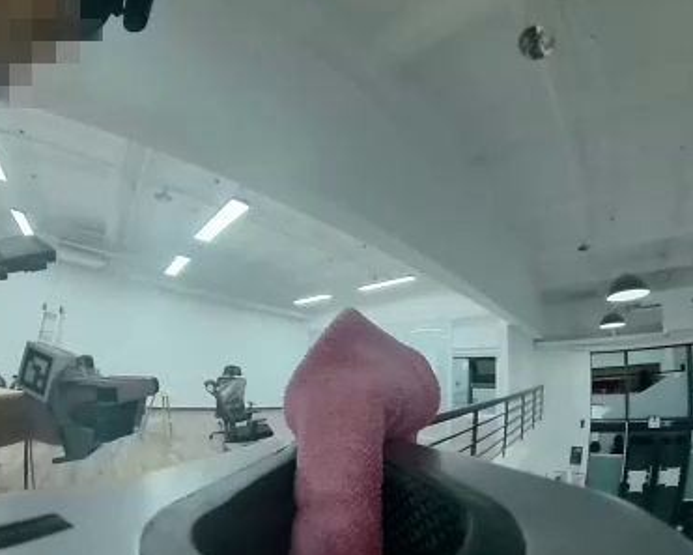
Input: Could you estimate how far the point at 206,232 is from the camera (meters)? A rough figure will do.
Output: 3.28 meters.
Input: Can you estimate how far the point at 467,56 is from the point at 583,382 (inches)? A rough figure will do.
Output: 304 inches.
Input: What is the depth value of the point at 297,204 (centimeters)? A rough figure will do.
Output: 151 centimeters.
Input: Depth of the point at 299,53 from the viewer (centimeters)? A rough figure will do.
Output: 159 centimeters.
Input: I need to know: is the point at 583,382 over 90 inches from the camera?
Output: Yep.
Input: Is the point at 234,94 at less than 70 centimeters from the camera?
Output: Nope.
